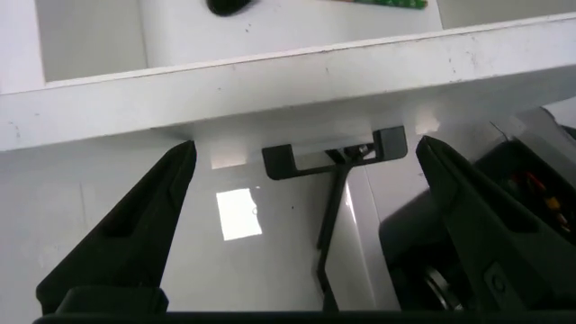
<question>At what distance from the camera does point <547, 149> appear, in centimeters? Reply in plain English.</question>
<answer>The distance from the camera to point <547, 149> is 41.5 cm.</answer>
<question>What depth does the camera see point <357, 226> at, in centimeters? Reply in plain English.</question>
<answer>Point <357, 226> is at a depth of 41.9 cm.</answer>
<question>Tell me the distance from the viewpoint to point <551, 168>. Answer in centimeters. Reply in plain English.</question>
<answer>Seen from the camera, point <551, 168> lies at a depth of 40.3 cm.</answer>
